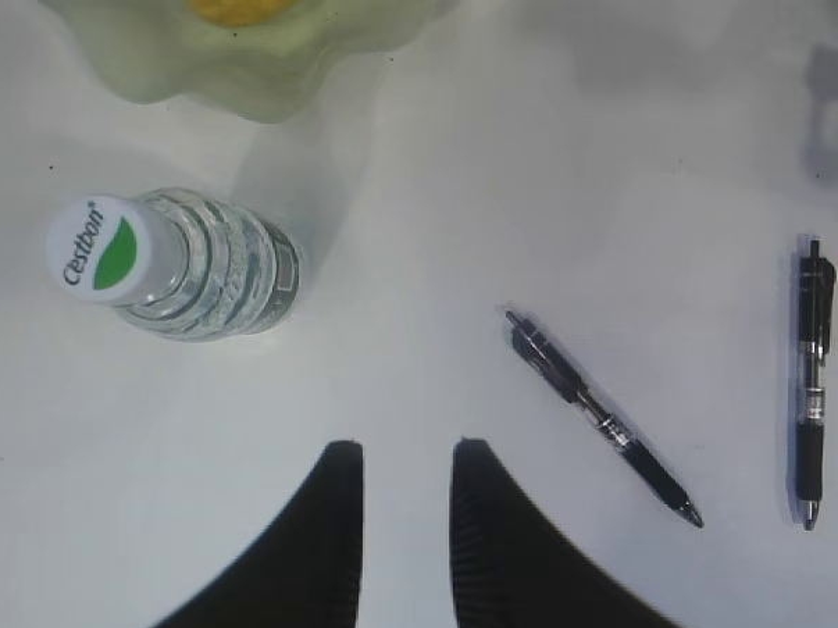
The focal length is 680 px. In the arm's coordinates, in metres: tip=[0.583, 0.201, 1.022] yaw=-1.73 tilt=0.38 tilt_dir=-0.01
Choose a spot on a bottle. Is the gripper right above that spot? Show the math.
Bottle: at (188, 264)
Spot straight below the gripper: (425, 371)
Error right in the picture ≈ -0.073 m
Error up in the picture ≈ 0.045 m
Picture right, in the arm's axes = (cos(yaw), sin(yaw)) = (cos(-1.73), sin(-1.73)) = (-0.159, -0.987)
Picture up, in the arm's axes = (-sin(yaw), cos(yaw)) = (0.987, -0.159)
Move = error right × picture right + error up × picture up = -0.073 × (-0.159, -0.987) + 0.045 × (0.987, -0.159) = (0.056, 0.065) m
Goal = tip + move = (0.583, 0.201) + (0.056, 0.065) = (0.639, 0.266) m
Length of the move = √(0.056² + 0.065²) = 0.086 m
Lined up (within 0.02 m)? 0.086 ≥ 0.02, so no
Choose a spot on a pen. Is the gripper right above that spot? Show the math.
Pen: at (530, 343)
Spot straight below the gripper: (425, 371)
Error right in the picture ≈ 0.054 m
Error up in the picture ≈ 0.016 m
Picture right, in the arm's axes = (cos(yaw), sin(yaw)) = (cos(-1.73), sin(-1.73)) = (-0.159, -0.987)
Picture up, in the arm's axes = (-sin(yaw), cos(yaw)) = (0.987, -0.159)
Move = error right × picture right + error up × picture up = 0.054 × (-0.159, -0.987) + 0.016 × (0.987, -0.159) = (0.007, -0.056) m
Goal = tip + move = (0.583, 0.201) + (0.007, -0.056) = (0.590, 0.145) m
Length of the move = √(0.007² + (-0.056)²) = 0.056 m
Lined up (within 0.02 m)? 0.056 ≥ 0.02, so no
